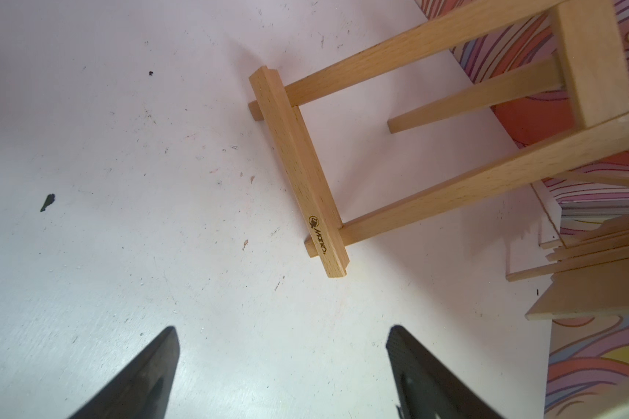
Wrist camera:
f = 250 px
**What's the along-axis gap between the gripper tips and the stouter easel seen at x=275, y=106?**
It's 162 millimeters.

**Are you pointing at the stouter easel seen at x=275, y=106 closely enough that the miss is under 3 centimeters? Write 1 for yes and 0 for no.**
0

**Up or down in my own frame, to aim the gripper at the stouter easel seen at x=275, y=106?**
Shift up.

